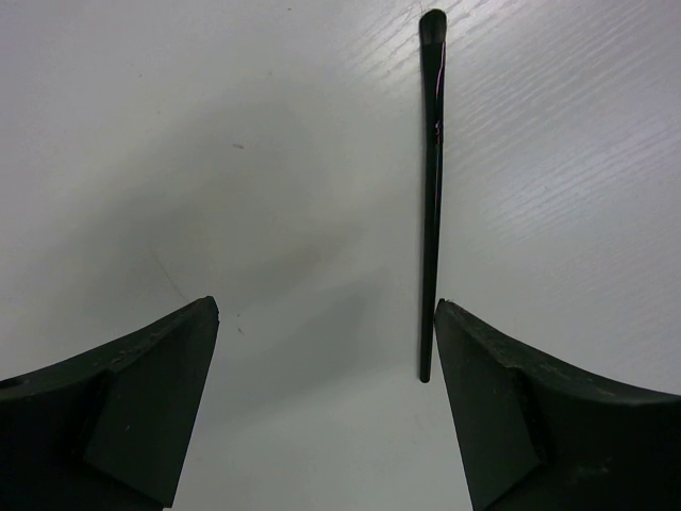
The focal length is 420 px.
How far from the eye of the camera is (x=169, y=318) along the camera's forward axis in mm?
122

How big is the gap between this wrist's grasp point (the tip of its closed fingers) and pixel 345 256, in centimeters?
5.7

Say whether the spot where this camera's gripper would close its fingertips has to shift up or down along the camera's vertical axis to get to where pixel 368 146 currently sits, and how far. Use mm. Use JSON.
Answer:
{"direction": "up", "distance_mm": 67}

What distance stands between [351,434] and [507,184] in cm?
16.2

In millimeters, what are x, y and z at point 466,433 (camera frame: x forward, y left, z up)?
(114, -34, -49)

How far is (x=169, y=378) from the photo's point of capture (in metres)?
0.110

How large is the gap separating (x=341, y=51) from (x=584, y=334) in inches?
7.38

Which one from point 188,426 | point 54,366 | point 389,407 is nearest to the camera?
point 54,366

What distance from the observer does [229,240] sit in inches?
7.81

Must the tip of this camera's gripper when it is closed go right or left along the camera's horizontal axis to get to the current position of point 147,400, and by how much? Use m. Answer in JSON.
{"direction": "left", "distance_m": 0.040}

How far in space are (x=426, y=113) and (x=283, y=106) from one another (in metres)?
0.061

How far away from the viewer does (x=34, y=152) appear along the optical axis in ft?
0.596

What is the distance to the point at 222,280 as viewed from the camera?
20.6 cm

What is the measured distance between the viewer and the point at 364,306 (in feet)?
0.696

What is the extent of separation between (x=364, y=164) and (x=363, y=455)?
0.171 metres

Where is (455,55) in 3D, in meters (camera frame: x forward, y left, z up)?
(0.172, -0.046, 0.083)

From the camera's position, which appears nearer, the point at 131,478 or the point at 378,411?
the point at 131,478

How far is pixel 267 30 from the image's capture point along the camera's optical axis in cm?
16.7

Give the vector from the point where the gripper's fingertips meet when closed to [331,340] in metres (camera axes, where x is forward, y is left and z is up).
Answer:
(0.070, 0.000, -0.026)

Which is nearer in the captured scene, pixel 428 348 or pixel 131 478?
pixel 131 478

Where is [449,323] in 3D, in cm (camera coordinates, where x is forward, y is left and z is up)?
(13.2, -3.3, -2.1)

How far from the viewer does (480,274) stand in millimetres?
207

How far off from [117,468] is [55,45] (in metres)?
0.168

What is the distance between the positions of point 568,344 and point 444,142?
0.426 ft

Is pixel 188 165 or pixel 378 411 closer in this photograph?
pixel 188 165

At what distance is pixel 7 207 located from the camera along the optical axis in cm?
19.0

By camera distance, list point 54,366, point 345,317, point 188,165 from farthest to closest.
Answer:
point 345,317 → point 188,165 → point 54,366
